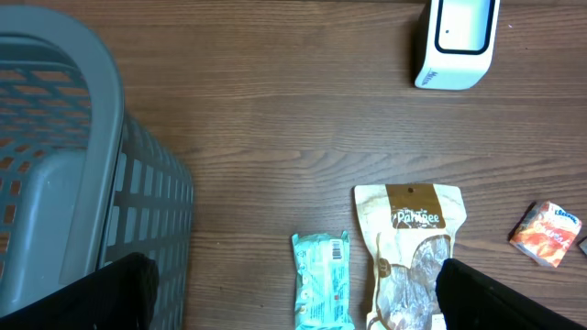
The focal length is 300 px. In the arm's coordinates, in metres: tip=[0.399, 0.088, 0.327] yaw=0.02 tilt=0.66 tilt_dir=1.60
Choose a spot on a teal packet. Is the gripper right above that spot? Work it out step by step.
Teal packet: at (321, 250)
Going straight down, the gripper lands at: (294, 237)
Gap right in the picture ~ 0.035 m
Gap up in the picture ~ -0.016 m
Picture right, in the arm's axes = (cos(yaw), sin(yaw)) = (cos(0.02), sin(0.02)) = (1.000, 0.020)
Picture up, in the arm's axes = (-sin(yaw), cos(yaw)) = (-0.020, 1.000)
Move = gap right * picture right + gap up * picture up = 0.035 * (1.000, 0.020) + (-0.016) * (-0.020, 1.000) = (0.035, -0.015) m
New position = tip + move = (0.399, 0.088) + (0.035, -0.015) = (0.434, 0.073) m
Length of the move = sqrt(0.035**2 + (-0.015)**2) = 0.038 m
Lined up (within 0.02 m)? 0.038 >= 0.02, so no
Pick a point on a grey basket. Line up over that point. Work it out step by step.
Grey basket: at (96, 188)
Going straight down, the gripper lands at: (294, 237)
Gap right in the picture ~ -0.087 m
Gap up in the picture ~ 0.031 m
Picture right, in the arm's axes = (cos(yaw), sin(yaw)) = (cos(0.02), sin(0.02)) = (1.000, 0.020)
Picture up, in the arm's axes = (-sin(yaw), cos(yaw)) = (-0.020, 1.000)
Move = gap right * picture right + gap up * picture up = -0.087 * (1.000, 0.020) + 0.031 * (-0.020, 1.000) = (-0.088, 0.029) m
New position = tip + move = (0.399, 0.088) + (-0.088, 0.029) = (0.311, 0.117) m
Length of the move = sqrt((-0.088)**2 + 0.029**2) = 0.093 m
Lined up already (within 0.02 m)? 0.093 >= 0.02, so no
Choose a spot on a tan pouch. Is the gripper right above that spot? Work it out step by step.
Tan pouch: at (413, 214)
Going straight down, the gripper lands at: (294, 237)
Gap right in the picture ~ 0.155 m
Gap up in the picture ~ 0.031 m
Picture right, in the arm's axes = (cos(yaw), sin(yaw)) = (cos(0.02), sin(0.02)) = (1.000, 0.020)
Picture up, in the arm's axes = (-sin(yaw), cos(yaw)) = (-0.020, 1.000)
Move = gap right * picture right + gap up * picture up = 0.155 * (1.000, 0.020) + 0.031 * (-0.020, 1.000) = (0.154, 0.034) m
New position = tip + move = (0.399, 0.088) + (0.154, 0.034) = (0.553, 0.122) m
Length of the move = sqrt(0.154**2 + 0.034**2) = 0.158 m
Lined up (within 0.02 m)? 0.158 >= 0.02, so no
